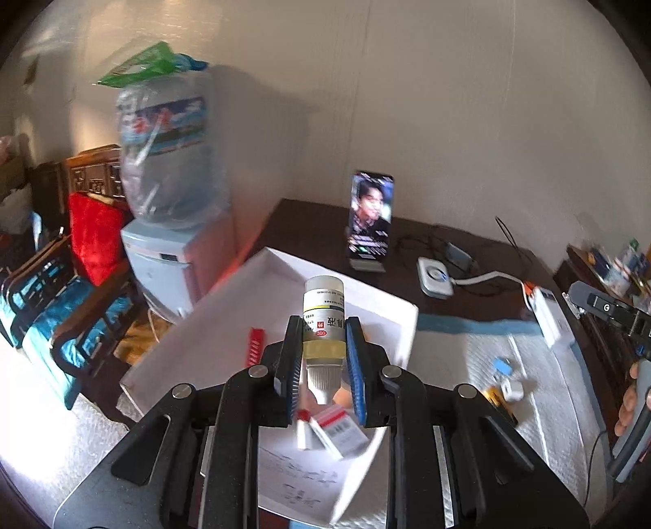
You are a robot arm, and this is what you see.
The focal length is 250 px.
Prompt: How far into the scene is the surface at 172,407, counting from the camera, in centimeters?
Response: It's 5.7cm away.

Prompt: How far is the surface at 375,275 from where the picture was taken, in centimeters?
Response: The depth is 44.5cm.

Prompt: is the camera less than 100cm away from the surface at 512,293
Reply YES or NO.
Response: YES.

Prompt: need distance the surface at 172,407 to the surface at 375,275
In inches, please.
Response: 16.3in

